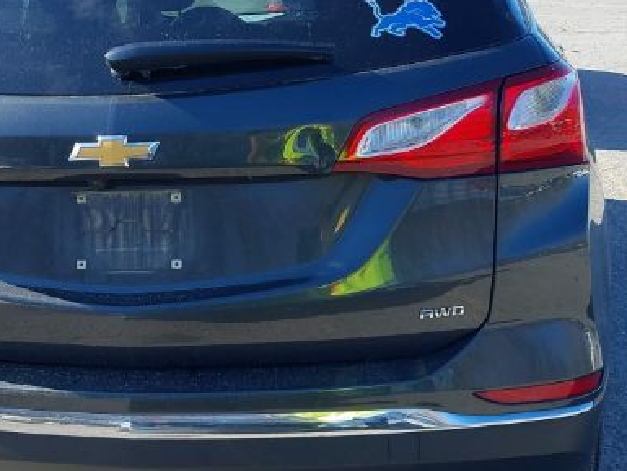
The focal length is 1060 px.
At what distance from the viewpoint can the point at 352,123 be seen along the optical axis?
2.36m

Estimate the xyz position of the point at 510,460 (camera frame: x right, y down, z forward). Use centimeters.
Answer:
(45, 52, 253)

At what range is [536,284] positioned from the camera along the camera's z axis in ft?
8.18

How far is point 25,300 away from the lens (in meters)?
2.41

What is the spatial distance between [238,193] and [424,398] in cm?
62

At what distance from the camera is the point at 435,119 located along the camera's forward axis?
239cm

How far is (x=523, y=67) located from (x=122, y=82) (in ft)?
3.06

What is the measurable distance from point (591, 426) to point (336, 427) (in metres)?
0.64

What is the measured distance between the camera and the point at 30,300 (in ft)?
7.89

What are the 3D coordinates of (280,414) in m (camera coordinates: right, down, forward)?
(-0.07, 0.40, 2.39)

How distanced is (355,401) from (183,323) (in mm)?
424

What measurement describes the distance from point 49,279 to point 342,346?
2.27 feet

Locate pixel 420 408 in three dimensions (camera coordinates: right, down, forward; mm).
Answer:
(238, 386, 2425)

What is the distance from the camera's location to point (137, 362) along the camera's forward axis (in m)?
2.43

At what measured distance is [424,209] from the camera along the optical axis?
2394 mm

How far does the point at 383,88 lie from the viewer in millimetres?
2380

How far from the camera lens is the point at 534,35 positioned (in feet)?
8.63

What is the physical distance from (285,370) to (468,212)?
55cm
